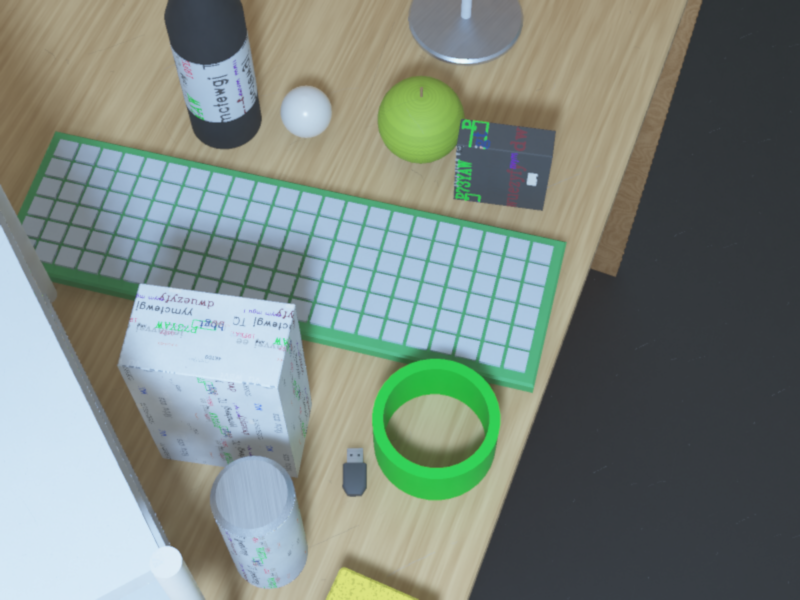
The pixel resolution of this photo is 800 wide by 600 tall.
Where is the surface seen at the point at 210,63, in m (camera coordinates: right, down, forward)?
(-0.144, -0.179, 0.973)

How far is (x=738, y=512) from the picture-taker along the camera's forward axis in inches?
62.70

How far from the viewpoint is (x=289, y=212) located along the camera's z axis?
1.029m

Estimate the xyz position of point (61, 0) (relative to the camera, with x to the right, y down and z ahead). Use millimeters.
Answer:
(-303, -268, 1150)

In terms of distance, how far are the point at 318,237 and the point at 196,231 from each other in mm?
98

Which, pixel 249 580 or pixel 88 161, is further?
pixel 88 161

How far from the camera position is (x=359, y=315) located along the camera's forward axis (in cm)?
98.9

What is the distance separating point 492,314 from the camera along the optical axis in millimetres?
987

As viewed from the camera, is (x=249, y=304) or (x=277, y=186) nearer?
(x=249, y=304)

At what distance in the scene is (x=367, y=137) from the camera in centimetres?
108.2

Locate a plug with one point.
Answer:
(354, 473)

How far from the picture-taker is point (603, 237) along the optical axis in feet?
5.477

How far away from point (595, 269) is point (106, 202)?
87.3 centimetres

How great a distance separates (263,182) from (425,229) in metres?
0.139

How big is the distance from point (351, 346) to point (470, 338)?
0.091 meters

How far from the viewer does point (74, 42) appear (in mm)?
1128

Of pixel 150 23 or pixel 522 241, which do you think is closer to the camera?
pixel 522 241

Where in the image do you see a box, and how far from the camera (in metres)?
(218, 376), 0.798 metres

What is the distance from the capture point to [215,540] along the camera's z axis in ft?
3.033
